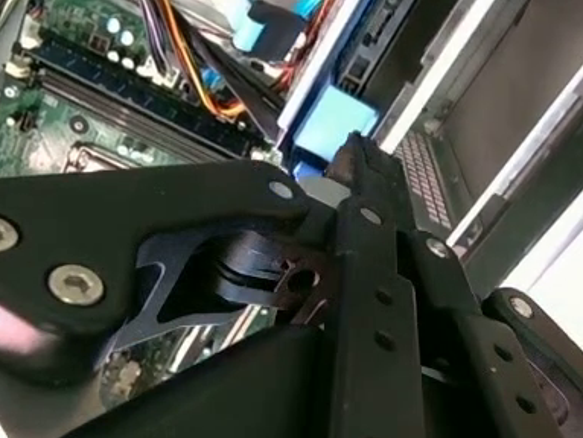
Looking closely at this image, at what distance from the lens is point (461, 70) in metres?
0.361

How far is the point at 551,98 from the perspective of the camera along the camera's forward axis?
248 millimetres

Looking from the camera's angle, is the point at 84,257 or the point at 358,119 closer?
the point at 84,257

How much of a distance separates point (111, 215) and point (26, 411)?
0.029 meters

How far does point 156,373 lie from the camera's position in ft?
1.480

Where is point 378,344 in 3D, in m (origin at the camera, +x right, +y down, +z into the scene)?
(0.012, 0.017, 0.082)

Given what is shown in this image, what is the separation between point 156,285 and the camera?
9.8 cm

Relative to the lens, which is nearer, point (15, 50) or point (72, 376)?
point (72, 376)

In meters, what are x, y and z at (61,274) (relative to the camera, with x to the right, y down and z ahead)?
(-0.028, 0.007, 0.074)

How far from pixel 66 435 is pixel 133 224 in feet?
0.108

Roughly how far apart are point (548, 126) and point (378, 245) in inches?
4.89

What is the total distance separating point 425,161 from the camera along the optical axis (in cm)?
32.6

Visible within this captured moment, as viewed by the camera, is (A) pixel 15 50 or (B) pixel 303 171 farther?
(A) pixel 15 50

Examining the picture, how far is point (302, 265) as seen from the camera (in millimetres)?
115

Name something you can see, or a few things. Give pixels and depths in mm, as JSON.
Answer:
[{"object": "disk", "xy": [375, 5], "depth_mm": 208}]

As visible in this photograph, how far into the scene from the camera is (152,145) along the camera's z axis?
0.382 metres

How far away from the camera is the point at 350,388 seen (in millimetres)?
72
